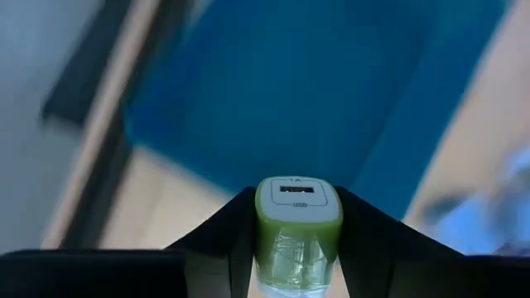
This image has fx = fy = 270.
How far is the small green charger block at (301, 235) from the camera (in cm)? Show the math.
Real span ≈ 2.5 cm
Endpoints: (257, 235), (339, 235)
Span in the image = 339 − 257 = 82 px
Depth = focal length × real span ÷ span in the image = 270 × 2.5 ÷ 82 = 8.2 cm
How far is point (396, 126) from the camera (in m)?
0.253
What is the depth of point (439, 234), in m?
0.265
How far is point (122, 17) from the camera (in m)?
0.218
